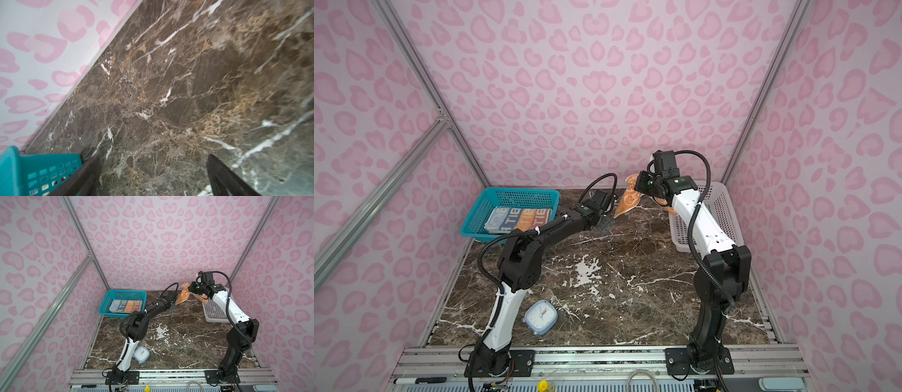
Input: Should the hand be moved left or right to match up with the teal basket at (34, 169)?
Output: left
Input: Approach-axis distance from fingertips to the teal basket at (34, 169), please. Measure in cm. Digits only.
Output: 4.3
Input: you need to point at the teal basket at (34, 169) - up or down in your camera picture?
Output: down
